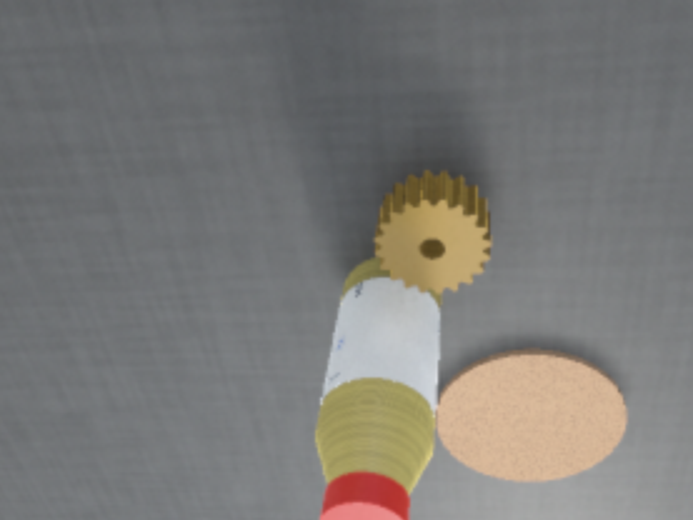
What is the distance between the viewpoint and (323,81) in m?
0.312

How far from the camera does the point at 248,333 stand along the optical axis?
395 millimetres

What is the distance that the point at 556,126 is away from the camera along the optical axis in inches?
12.24

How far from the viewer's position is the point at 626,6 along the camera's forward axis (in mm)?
282

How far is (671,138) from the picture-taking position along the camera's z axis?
12.13 inches

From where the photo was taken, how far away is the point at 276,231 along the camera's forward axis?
35.6cm
